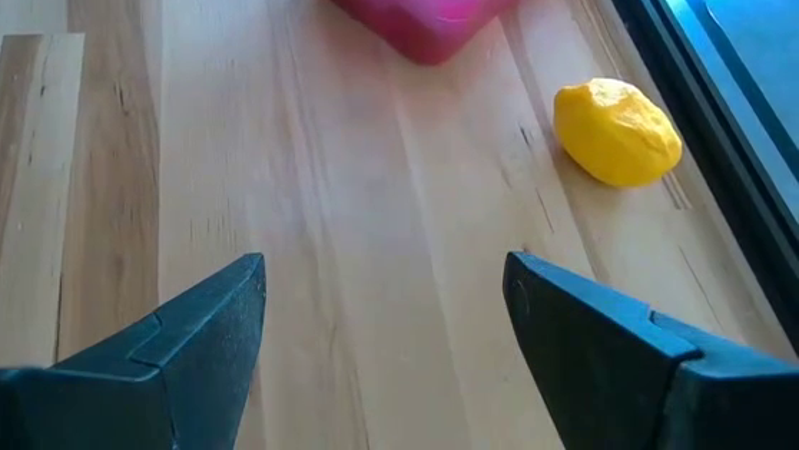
How far does the yellow lemon at pixel [617, 131] lie from the point of view of this shot? I need it in mm. Roughly is fine. Don't use digits.
Two hundred thirty-eight millimetres.
How long does the yellow lemon at pixel [617, 131] measure from end to end? I need it in mm. Roughly is fine. Don't use digits.
Sixty-seven millimetres.
Q: distance between the pink basket at pixel [434, 0] and the yellow lemon at pixel [617, 131]? I need it in mm. Roughly is fine. Don't use digits.
One hundred sixteen millimetres.
